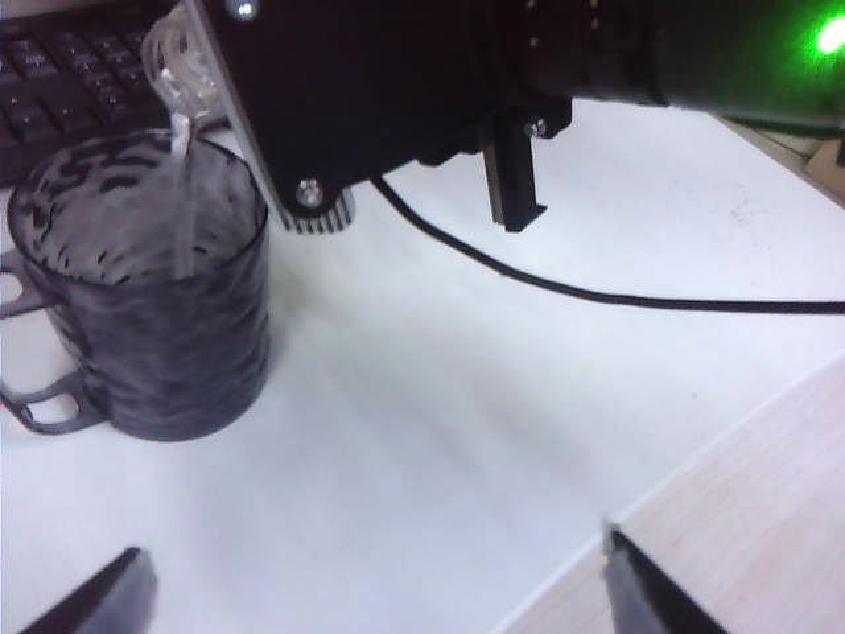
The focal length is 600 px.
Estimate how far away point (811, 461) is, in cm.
30.5
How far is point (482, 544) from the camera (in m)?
0.243
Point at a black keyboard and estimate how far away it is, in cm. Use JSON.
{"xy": [74, 85], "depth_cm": 33.3}
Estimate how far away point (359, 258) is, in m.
0.329
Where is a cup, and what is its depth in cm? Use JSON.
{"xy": [165, 337], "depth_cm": 19.3}
